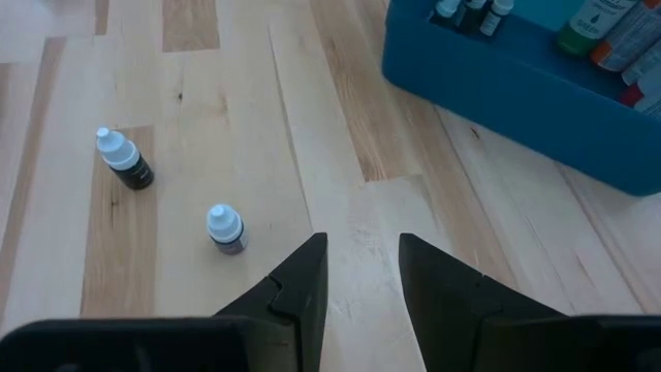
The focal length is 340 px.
[request] When the white cap @ x=120, y=153 is pulled away from the small bottle @ x=225, y=230, which side of the white cap @ x=120, y=153 goes last, left or right?
(A) right (B) left
[reply] A
[request] If the small bottle @ x=225, y=230 were slid straight up to the top edge of the photo, would it still be in the right half?
(A) yes (B) no
[reply] B
